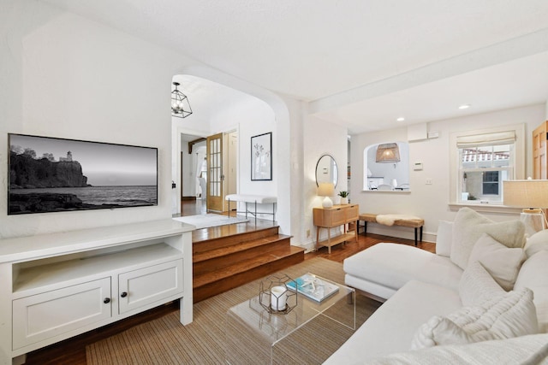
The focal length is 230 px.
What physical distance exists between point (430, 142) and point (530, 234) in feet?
9.67

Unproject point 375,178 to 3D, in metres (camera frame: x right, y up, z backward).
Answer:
(3.65, 0.15, -8.33)

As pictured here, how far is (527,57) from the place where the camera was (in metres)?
2.27

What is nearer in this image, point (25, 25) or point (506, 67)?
point (25, 25)

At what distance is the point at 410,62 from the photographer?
9.19ft

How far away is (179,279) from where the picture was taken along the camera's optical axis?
6.70ft

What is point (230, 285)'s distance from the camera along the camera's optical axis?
2.73 metres

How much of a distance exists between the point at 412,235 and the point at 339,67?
3.93 meters

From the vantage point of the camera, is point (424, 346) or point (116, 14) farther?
point (116, 14)

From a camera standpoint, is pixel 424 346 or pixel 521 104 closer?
pixel 424 346

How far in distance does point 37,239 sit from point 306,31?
111 inches

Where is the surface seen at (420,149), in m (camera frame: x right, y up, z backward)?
(3.08, 0.70, -4.86)

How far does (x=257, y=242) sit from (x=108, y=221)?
78.3 inches

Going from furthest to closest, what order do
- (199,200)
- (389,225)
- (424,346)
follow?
(199,200) → (389,225) → (424,346)

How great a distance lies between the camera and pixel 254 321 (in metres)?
1.62

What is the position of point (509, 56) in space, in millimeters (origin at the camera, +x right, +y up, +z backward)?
(2387, 1278, -2352)

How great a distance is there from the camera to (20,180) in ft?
5.68

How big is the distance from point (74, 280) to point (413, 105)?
180 inches

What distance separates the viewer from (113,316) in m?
1.72

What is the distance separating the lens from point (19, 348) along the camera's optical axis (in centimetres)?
140

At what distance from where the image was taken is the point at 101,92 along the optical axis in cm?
211

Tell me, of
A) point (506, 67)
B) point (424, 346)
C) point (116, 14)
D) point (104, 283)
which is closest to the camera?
point (424, 346)

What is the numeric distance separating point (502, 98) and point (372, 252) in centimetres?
317
